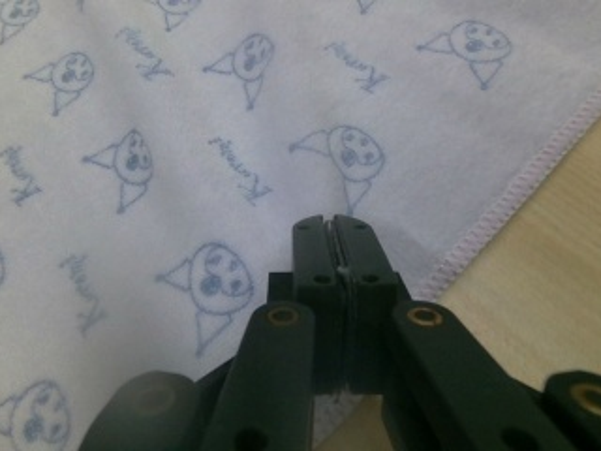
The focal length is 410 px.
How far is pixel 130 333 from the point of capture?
0.126 metres

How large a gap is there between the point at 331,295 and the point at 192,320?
0.060m

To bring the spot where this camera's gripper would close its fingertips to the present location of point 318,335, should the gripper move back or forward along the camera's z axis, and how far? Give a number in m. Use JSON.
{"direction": "back", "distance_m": 0.032}

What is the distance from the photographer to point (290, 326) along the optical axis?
69 mm

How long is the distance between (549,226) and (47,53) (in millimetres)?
219

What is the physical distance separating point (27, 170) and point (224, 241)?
0.320 feet

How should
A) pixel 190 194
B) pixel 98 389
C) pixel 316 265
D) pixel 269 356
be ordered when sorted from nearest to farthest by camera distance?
1. pixel 269 356
2. pixel 316 265
3. pixel 98 389
4. pixel 190 194

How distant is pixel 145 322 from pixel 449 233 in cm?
9.7

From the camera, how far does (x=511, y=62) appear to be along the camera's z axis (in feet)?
0.503

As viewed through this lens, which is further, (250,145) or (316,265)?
(250,145)

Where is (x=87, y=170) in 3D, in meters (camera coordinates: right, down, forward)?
(-0.086, -0.022, 0.163)

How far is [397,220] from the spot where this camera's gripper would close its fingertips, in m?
0.030

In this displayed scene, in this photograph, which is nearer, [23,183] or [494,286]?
[494,286]

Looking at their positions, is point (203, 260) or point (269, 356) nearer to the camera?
point (269, 356)

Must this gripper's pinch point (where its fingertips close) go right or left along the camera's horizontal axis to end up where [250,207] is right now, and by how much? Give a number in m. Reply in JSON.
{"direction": "left", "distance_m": 0.024}

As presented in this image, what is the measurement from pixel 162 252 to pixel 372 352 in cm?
8.7

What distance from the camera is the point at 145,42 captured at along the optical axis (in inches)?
7.12

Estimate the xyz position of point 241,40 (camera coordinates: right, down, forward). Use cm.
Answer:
(-2.6, -8.0, 17.6)

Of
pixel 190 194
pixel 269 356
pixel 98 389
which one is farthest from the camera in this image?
pixel 190 194

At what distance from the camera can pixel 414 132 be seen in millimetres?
147

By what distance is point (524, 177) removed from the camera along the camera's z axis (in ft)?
0.412

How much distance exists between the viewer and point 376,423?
94 mm

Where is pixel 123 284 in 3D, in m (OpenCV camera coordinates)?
(-0.060, 0.020, 0.137)

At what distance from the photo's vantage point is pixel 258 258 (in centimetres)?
13.1

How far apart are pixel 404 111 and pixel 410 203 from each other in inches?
1.67

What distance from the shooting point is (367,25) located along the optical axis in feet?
0.563

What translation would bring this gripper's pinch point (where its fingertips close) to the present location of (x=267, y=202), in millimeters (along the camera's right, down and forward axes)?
(-18, -15, 30)
